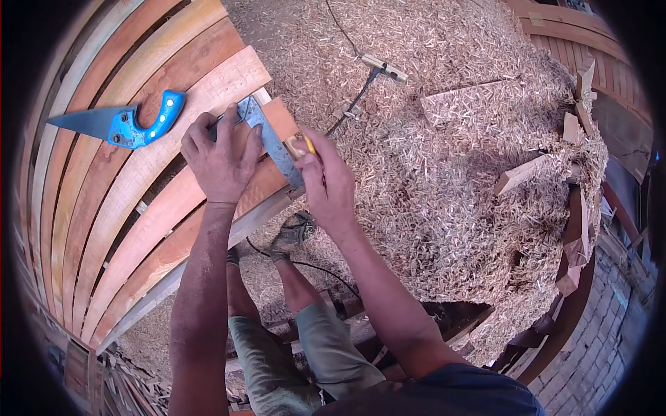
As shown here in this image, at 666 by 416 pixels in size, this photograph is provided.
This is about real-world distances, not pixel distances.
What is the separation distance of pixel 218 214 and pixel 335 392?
1.612 feet

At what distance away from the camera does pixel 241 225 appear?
41.1cm

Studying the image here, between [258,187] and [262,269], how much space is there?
67.0 centimetres

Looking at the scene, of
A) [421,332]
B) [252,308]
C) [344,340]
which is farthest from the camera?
[252,308]

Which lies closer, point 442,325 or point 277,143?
point 277,143

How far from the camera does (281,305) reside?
100.7 cm

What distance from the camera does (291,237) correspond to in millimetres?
801

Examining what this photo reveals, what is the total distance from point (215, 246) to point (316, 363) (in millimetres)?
417

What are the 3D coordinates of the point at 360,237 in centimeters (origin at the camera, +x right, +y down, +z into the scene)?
(3.2, 3.6, 32.3)

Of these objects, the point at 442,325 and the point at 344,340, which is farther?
the point at 442,325

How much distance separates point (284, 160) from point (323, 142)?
0.109 m

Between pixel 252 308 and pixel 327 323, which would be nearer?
pixel 327 323

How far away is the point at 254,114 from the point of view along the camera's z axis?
29.3 centimetres

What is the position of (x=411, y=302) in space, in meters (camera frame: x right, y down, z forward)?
(0.120, 0.147, 0.317)

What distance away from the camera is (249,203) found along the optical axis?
414 millimetres

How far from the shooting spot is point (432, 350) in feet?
0.847

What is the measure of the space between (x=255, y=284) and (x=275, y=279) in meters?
0.110

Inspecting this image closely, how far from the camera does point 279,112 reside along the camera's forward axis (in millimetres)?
306

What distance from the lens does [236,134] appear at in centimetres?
29.6

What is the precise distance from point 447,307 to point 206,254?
33.97 inches

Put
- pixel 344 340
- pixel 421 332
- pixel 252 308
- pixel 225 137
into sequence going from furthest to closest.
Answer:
pixel 252 308 > pixel 344 340 > pixel 421 332 > pixel 225 137

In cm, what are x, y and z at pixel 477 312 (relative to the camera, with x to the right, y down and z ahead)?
(50.1, 36.0, 58.9)

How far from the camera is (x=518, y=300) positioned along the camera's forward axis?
510 millimetres
